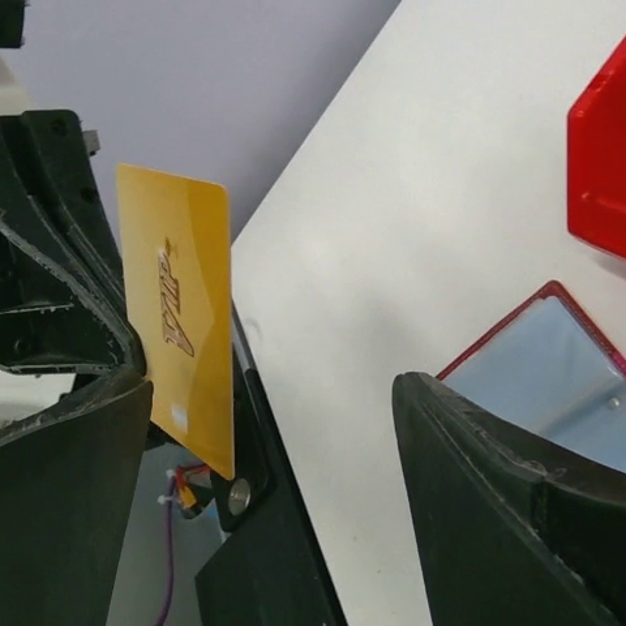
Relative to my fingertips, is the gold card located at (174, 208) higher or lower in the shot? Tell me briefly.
In the shot, the gold card located at (174, 208) appears higher than the fingertips.
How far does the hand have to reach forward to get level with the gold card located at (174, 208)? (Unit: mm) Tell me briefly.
Around 32 mm forward.
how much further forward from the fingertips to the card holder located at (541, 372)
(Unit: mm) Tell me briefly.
Something like 85 mm.
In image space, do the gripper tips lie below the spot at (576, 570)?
No.
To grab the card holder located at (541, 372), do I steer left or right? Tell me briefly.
Looks like right.
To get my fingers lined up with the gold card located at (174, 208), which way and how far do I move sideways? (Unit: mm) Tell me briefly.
25 mm to the left, more or less.
